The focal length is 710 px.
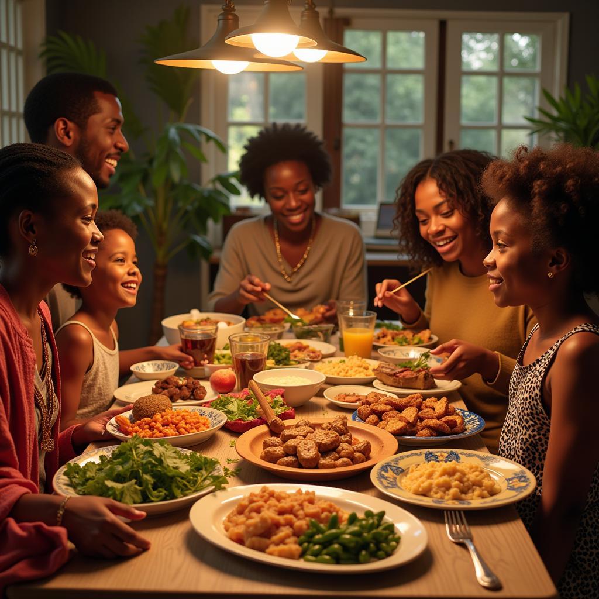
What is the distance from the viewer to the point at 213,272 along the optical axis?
5.43m

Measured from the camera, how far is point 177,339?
2.58 metres

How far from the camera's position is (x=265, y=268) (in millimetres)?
3607

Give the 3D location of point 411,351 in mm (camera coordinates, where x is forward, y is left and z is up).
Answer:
(2451, -385, -180)

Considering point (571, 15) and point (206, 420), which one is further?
point (571, 15)

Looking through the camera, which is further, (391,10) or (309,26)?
(391,10)

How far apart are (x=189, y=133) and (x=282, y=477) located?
3.62 metres

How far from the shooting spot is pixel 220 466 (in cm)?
150

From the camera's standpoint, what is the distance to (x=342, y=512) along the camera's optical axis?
1.23 metres

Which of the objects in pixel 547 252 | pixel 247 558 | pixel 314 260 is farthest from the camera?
pixel 314 260

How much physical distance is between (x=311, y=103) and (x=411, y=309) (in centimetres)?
316

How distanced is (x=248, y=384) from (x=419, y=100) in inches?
170

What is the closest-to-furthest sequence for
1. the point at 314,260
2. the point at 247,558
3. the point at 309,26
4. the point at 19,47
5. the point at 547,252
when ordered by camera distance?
the point at 247,558 < the point at 547,252 < the point at 309,26 < the point at 314,260 < the point at 19,47

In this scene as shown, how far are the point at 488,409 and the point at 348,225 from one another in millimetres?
1584

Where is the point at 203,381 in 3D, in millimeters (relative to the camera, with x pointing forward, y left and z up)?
(2229, 299, -255)

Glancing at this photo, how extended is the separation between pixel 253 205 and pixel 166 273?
3.04ft

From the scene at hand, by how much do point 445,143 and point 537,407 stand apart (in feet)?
14.1

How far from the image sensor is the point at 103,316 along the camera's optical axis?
228cm

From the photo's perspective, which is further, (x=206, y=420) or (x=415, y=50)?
(x=415, y=50)

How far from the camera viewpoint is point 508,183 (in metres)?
1.70

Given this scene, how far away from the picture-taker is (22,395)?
1.39m

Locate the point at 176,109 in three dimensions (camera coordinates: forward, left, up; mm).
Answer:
(5113, 883, 1362)

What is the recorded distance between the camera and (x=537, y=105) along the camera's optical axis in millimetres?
5609
